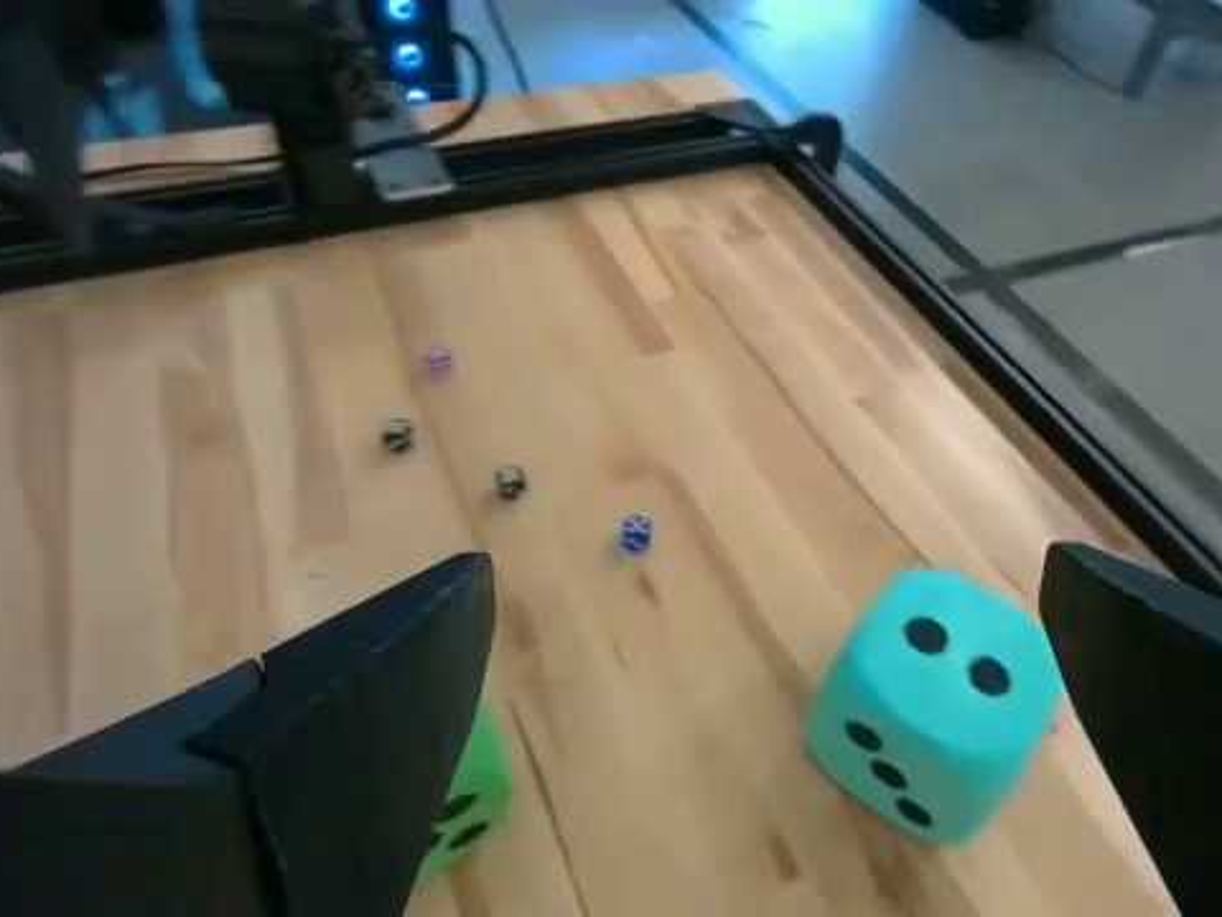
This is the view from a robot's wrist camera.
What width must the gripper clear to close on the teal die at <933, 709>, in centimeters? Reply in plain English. A gripper closing on the teal die at <933, 709> needs an opening of about 7.7 cm.
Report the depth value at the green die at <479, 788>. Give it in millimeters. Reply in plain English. In this image, the depth of the green die at <479, 788> is roughly 295 mm.
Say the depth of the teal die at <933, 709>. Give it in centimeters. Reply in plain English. Seen from the camera, the teal die at <933, 709> lies at a depth of 31.2 cm.
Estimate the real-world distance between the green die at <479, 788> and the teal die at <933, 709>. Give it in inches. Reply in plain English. Taking depth into account, the green die at <479, 788> and the teal die at <933, 709> are 6.6 in apart.
